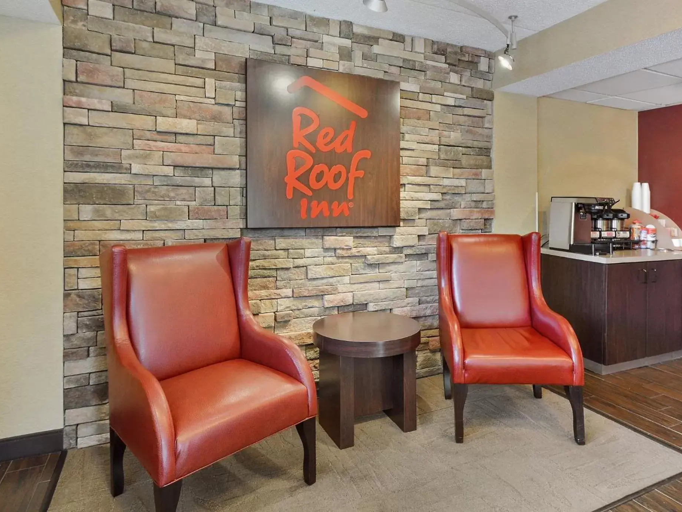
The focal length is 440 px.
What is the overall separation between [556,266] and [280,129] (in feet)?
8.26

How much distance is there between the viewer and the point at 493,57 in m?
3.49

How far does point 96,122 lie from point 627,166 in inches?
186

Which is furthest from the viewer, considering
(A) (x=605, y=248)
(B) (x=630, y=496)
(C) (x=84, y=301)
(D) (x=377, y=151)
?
(A) (x=605, y=248)

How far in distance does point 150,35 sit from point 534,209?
308 centimetres

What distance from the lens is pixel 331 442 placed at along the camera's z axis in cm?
238

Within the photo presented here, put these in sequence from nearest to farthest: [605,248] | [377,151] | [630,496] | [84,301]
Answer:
[630,496] < [84,301] < [377,151] < [605,248]

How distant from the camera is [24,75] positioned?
2218mm

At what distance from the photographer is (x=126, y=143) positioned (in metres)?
2.44

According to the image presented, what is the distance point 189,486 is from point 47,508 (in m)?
0.56

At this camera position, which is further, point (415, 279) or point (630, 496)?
point (415, 279)

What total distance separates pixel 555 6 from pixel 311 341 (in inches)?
103

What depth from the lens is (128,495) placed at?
1.98 m

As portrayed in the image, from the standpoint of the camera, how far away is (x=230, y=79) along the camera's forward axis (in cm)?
265

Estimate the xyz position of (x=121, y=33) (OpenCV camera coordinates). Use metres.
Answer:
(-1.16, -1.18, 2.40)

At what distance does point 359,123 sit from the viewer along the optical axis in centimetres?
296

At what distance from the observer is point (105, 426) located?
245 cm

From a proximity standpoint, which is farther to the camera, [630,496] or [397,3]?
[397,3]

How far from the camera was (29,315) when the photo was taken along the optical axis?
2.27 metres

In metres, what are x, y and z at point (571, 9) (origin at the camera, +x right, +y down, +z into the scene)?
(1.45, -1.54, 2.73)

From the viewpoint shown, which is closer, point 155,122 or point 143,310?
point 143,310

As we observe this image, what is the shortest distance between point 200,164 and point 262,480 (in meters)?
1.72

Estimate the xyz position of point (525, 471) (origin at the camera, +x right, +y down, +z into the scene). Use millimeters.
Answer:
(880, 1026, 2076)
